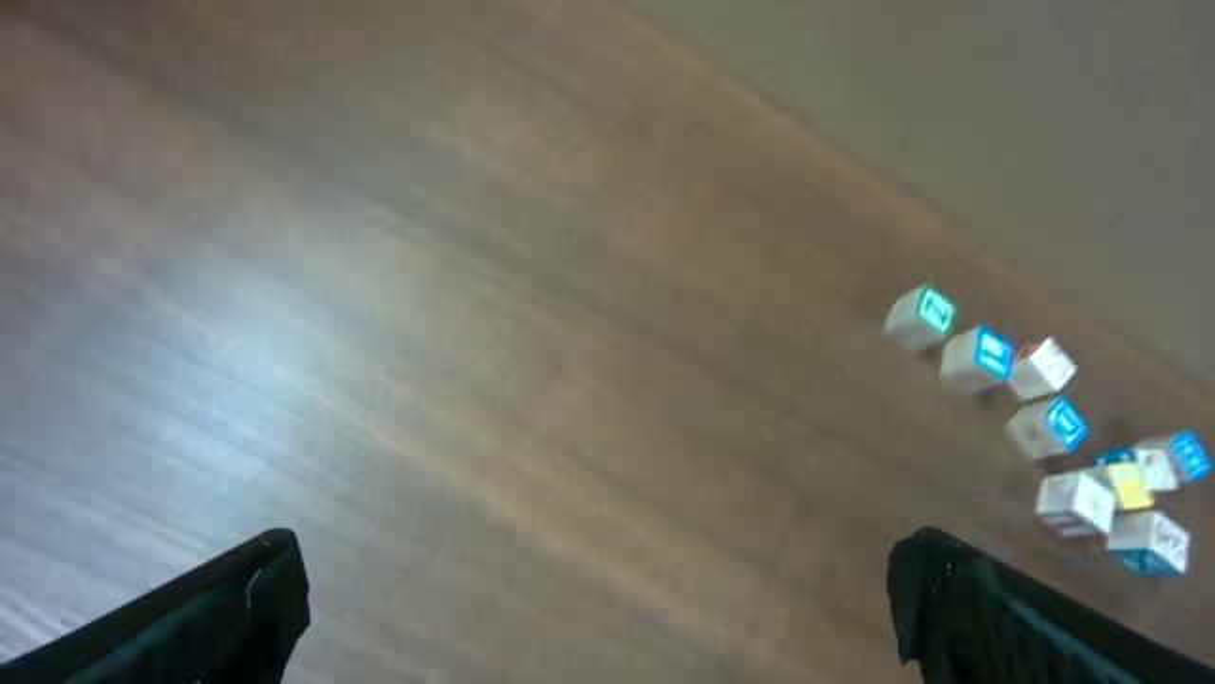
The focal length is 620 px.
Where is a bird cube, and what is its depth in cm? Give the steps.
Position in the image: (921, 320)
Opposite edges: (904, 347), (940, 291)
Size in the image = sqrt((940 - 904)^2 + (347 - 291)^2) = 67 px
Physical size: about 4.7 cm
Depth = focal length * physical size / size in the image = 620 * 4.7 / 67 = 43.5 cm
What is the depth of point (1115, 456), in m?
0.45
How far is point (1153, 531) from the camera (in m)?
0.41
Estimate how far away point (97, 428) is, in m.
0.28
